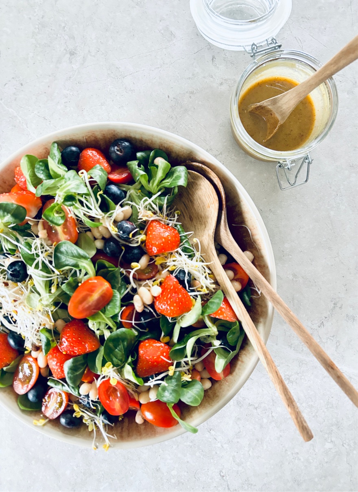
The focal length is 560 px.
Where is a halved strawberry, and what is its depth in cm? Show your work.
Location: (77, 339)
Opposite edges: (61, 334), (99, 345)
Size in pixels = √((99 - 61)² + (345 - 334)²) = 40 px
Real size ≈ 3.1 cm
Distance from the camera = focal length × real size / size in pixels = 560 × 3.1 / 40 = 43.4 cm
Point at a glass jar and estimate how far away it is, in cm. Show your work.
Location: (320, 101)
Opposite edges: (285, 49), (287, 187)
Size in pixels = √((287 - 285)² + (187 - 49)²) = 138 px
Real size ≈ 12.0 cm
Distance from the camera = focal length × real size / size in pixels = 560 × 12.0 / 138 = 48.7 cm
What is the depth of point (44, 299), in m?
0.432
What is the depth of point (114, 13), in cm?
53.1
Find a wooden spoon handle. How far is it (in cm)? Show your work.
Location: (260, 348)
Opposite edges: (205, 246), (310, 439)
Size in pixels = √((310 - 205)² + (439 - 246)²) = 220 px
Real size ≈ 16.7 cm
Distance from the camera = focal length × real size / size in pixels = 560 × 16.7 / 220 = 42.5 cm
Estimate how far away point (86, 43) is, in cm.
53.1
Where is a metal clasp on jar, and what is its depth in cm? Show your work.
Location: (293, 172)
Opposite edges: (278, 183), (311, 158)
Size in pixels = √((311 - 278)² + (183 - 158)²) = 41 px
Real size ≈ 3.9 cm
Distance from the camera = focal length × real size / size in pixels = 560 × 3.9 / 41 = 53.3 cm
